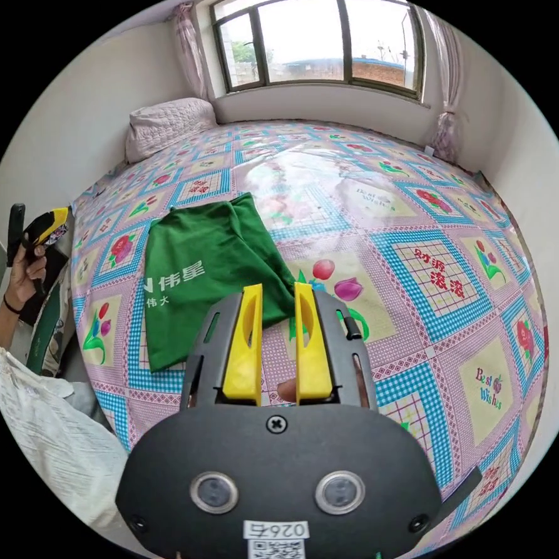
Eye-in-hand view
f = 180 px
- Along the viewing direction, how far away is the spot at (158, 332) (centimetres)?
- 29.2 cm
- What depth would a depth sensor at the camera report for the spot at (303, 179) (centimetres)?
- 59.3 cm
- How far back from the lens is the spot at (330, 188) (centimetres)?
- 54.5 cm
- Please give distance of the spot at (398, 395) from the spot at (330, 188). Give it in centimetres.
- 60.6 cm
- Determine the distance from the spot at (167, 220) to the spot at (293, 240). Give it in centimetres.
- 39.2 cm
